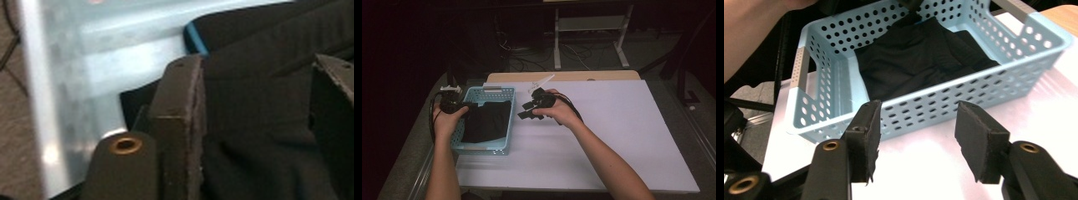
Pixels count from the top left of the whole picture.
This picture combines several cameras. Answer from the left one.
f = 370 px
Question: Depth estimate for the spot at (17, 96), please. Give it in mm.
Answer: 1070 mm

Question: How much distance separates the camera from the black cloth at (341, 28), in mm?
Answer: 187 mm

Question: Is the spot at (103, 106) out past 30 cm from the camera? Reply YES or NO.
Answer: NO

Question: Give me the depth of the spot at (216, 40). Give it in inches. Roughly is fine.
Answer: 7 in

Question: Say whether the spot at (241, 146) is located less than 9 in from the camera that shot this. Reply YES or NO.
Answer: YES

